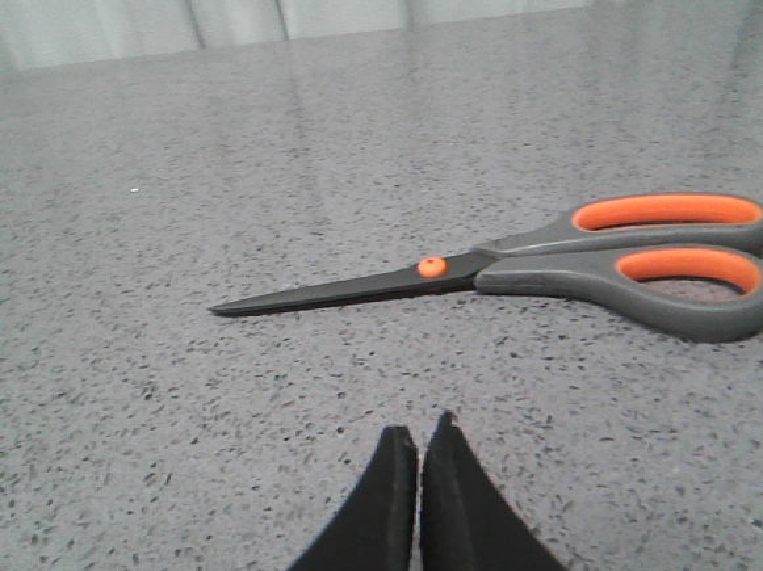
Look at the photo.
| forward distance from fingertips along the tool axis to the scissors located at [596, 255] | 0.11m |
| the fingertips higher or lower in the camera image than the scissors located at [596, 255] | lower |
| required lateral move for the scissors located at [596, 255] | right |
